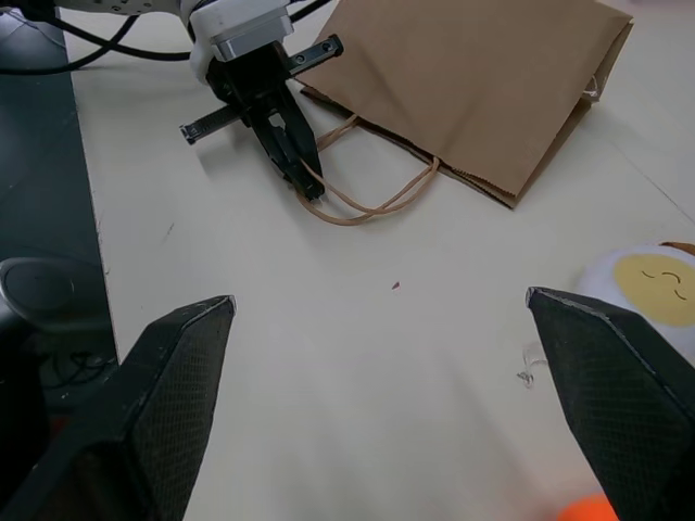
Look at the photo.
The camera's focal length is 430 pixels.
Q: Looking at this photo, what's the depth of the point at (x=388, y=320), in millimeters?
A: 251 millimeters
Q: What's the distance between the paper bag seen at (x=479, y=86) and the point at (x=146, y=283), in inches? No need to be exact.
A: 10 inches
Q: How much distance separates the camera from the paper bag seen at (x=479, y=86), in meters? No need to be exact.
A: 0.31 meters
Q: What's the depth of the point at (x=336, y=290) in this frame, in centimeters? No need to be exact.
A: 26 centimeters
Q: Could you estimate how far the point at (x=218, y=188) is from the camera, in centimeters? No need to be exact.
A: 29 centimeters
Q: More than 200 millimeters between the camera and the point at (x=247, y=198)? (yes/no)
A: Yes
